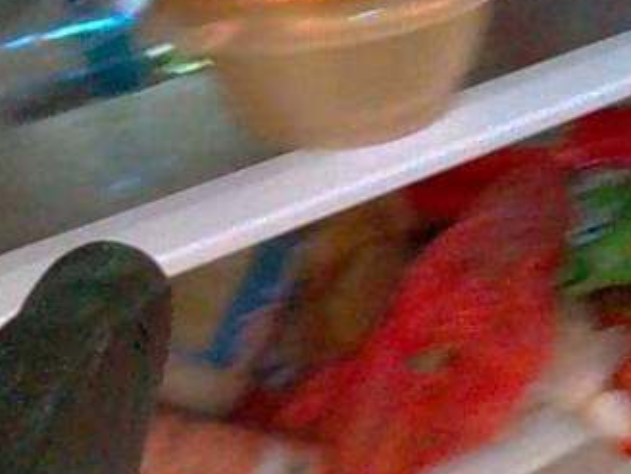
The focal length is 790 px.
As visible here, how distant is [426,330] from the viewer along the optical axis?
1.283 feet

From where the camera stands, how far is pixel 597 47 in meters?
0.33

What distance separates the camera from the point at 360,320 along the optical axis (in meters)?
0.41

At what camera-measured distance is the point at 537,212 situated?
396 millimetres

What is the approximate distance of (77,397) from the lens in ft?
0.23

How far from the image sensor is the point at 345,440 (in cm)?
40.2

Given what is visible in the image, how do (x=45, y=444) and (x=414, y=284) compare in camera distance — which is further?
(x=414, y=284)

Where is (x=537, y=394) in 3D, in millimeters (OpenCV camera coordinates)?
(116, 82, 399)

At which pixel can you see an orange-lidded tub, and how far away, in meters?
(335,16), 0.252 meters

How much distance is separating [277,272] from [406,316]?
70mm

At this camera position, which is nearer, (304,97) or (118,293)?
(118,293)

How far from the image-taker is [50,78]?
1.138 feet

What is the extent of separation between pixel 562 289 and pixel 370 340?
10.2 cm

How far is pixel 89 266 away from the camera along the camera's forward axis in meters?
0.09

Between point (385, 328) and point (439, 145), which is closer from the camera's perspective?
point (439, 145)

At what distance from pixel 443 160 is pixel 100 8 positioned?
165 millimetres

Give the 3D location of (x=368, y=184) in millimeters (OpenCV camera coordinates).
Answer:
(20, -19, 283)

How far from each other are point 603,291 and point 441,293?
3.72 inches
